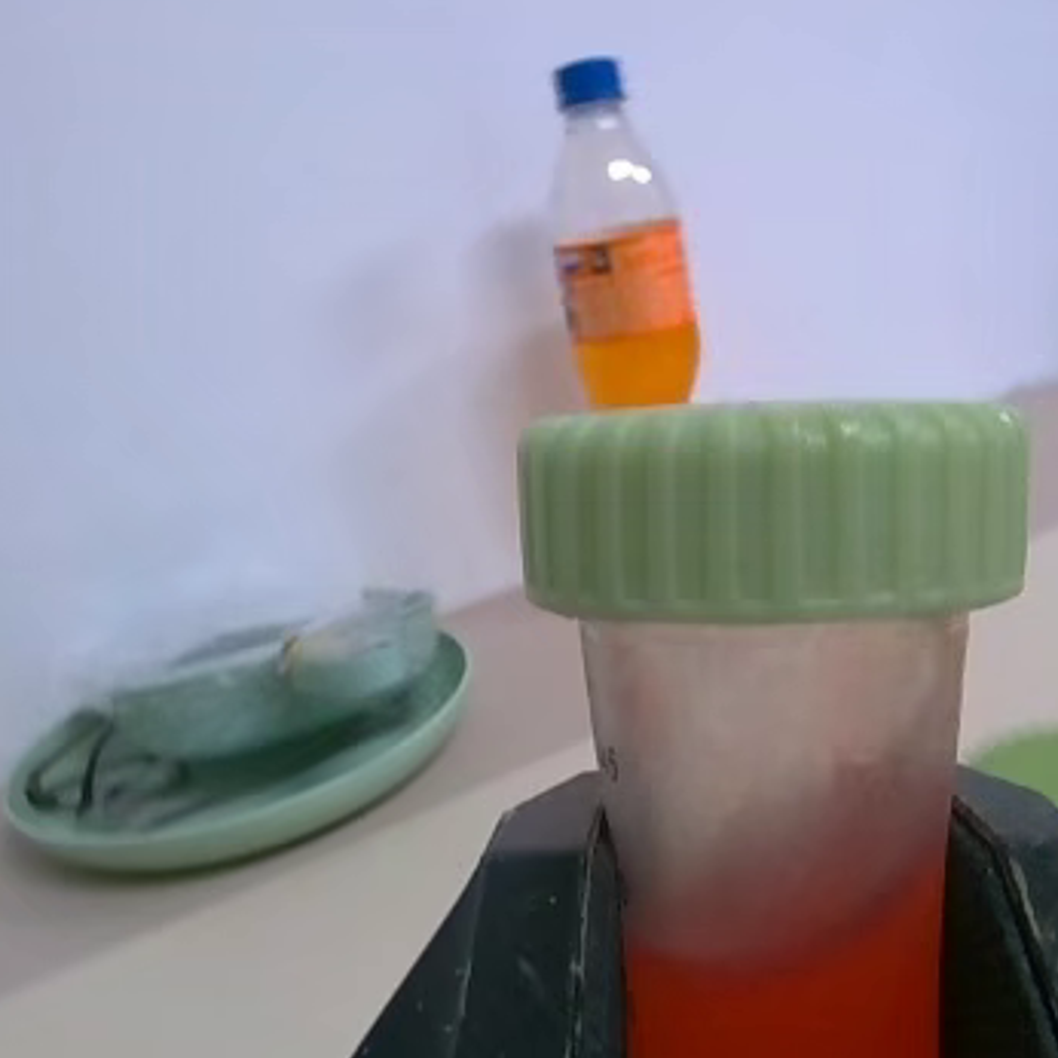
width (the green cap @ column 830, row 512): 0.012 metres
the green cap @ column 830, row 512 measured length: 0.031 metres
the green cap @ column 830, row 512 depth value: 0.068 metres
